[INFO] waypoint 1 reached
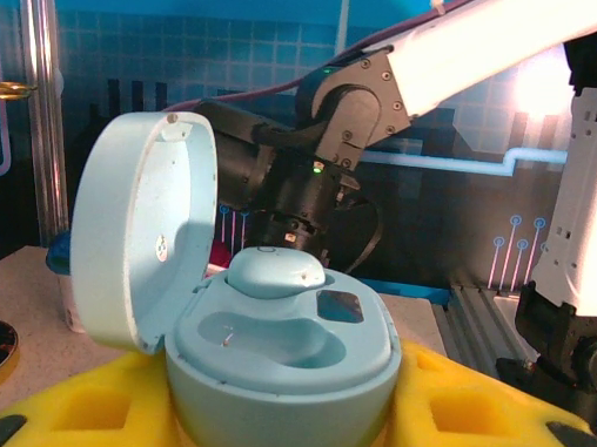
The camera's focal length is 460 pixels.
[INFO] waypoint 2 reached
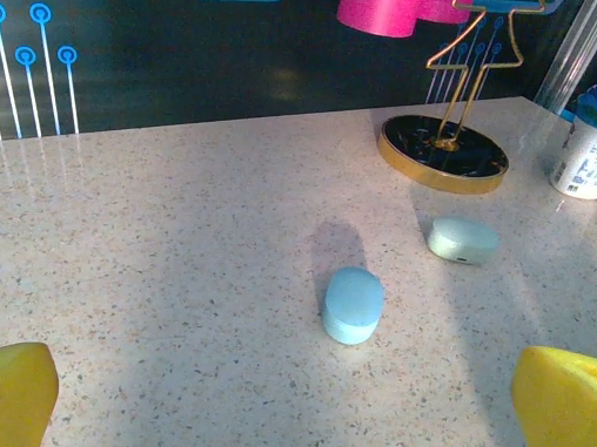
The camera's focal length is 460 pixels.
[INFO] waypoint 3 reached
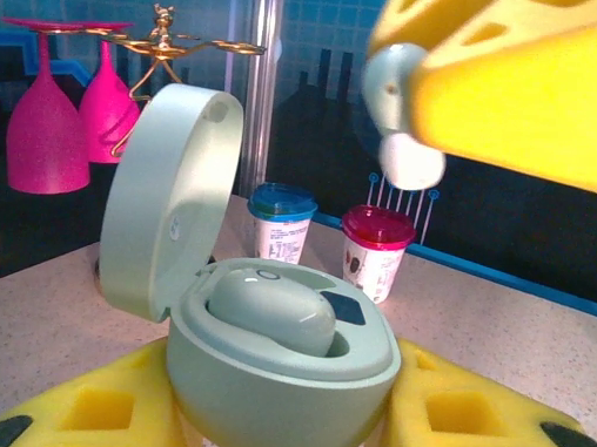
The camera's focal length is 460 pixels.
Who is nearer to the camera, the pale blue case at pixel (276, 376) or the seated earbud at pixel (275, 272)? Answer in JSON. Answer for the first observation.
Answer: {"value": "pale blue case"}
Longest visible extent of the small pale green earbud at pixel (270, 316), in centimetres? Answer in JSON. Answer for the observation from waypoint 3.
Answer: {"value_cm": 2.0}
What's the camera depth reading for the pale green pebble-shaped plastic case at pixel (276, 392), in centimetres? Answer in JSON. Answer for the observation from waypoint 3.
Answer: {"value_cm": 5.9}
